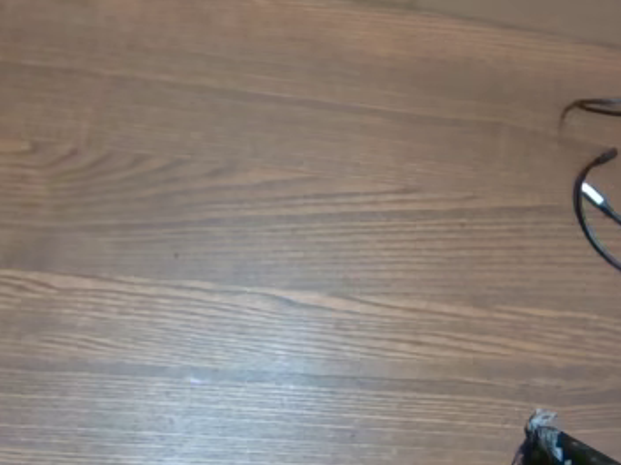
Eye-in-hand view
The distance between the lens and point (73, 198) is 47.7 cm.
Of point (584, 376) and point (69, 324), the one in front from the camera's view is point (69, 324).
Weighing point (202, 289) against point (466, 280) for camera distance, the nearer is point (202, 289).
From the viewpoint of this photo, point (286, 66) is 61.4 cm away.
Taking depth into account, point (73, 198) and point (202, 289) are 13.7 cm apart.
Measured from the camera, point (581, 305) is 59.2 cm away.
